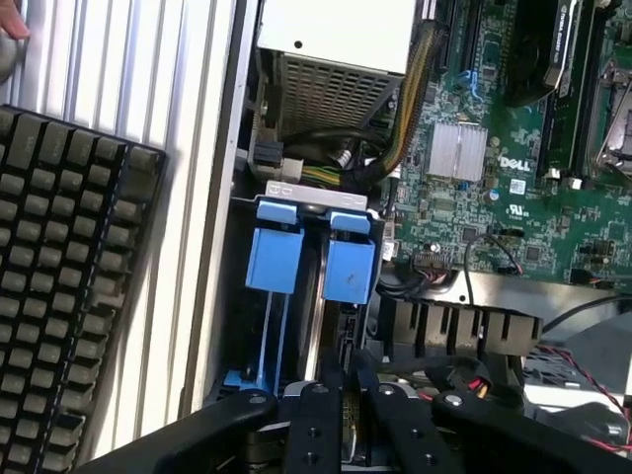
<question>i need the depth for the keyboard at (69, 297)
In cm, please.</question>
<answer>28.2 centimetres</answer>
<question>Any idea how far the disk at (348, 272) is from the keyboard at (69, 297), in cm?</question>
<answer>22.5 centimetres</answer>
<question>Estimate depth: the surface at (105, 61). In cm, please.</question>
<answer>31.2 centimetres</answer>
<question>What depth would a depth sensor at the camera report for the disk at (348, 272), in cm?</question>
<answer>17.2 centimetres</answer>
<question>Can you tell how far the surface at (168, 353) is from the camera, in cm?</question>
<answer>31.9 centimetres</answer>
<question>Where along the depth axis is the surface at (86, 132), counting from the camera, in cm?</question>
<answer>28.5 centimetres</answer>
<question>From the camera, how far is the surface at (503, 188), in cm?</question>
<answer>32.2 centimetres</answer>
